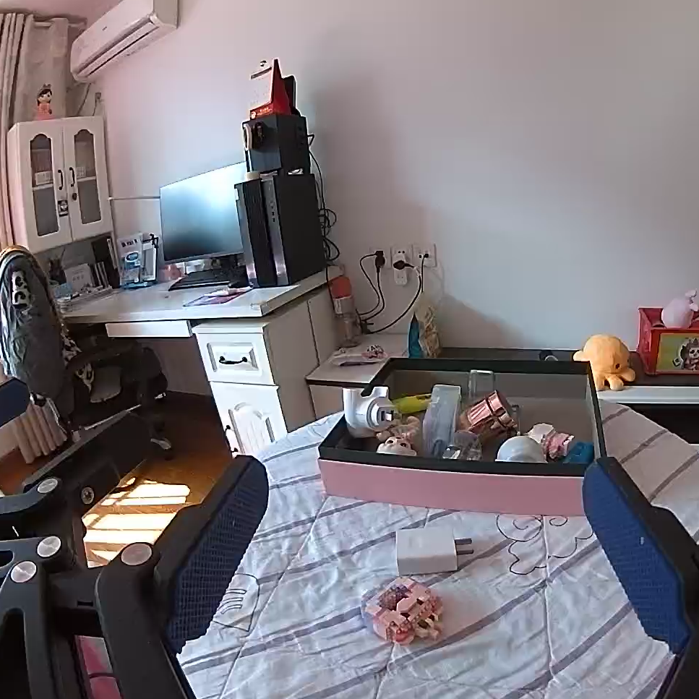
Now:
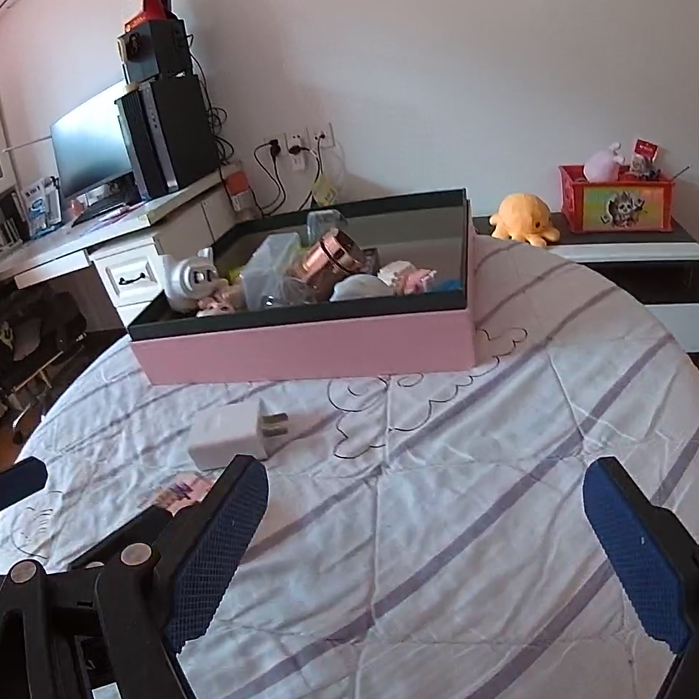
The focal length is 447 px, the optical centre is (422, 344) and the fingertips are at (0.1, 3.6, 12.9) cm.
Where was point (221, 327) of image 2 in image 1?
[407, 464]
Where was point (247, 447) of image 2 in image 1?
[445, 562]
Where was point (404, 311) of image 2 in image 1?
[558, 474]
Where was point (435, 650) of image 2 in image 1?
[591, 691]
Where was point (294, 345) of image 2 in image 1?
[468, 487]
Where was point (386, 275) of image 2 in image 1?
[536, 436]
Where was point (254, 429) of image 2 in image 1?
[453, 551]
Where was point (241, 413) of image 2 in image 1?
[438, 537]
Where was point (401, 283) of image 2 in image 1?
[547, 444]
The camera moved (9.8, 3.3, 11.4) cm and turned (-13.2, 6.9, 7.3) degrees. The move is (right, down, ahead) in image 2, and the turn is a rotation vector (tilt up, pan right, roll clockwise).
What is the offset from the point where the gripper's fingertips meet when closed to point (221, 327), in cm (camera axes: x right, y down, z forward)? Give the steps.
In image 1: (407, 464)
Lens distortion: too large to triangulate
Depth by eye ≈ 29.9 cm
Right of the camera ≈ -14.5 cm
Down from the camera ≈ -1.3 cm
Offset = (right, down, depth) − fingertips = (-14.5, -1.3, 29.9) − (0.1, 3.6, 12.9) = (-14.6, -4.9, 17.0) cm
Between the fingers? no
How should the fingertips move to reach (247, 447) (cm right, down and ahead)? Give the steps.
In image 1: (445, 562)
Lens distortion: too large to triangulate
Depth by eye ≈ 24.6 cm
Right of the camera ≈ -10.4 cm
Down from the camera ≈ 6.1 cm
Offset = (right, down, depth) − fingertips = (-10.4, 6.1, 24.6) − (0.1, 3.6, 12.9) = (-10.5, 2.5, 11.7) cm
Between the fingers? no
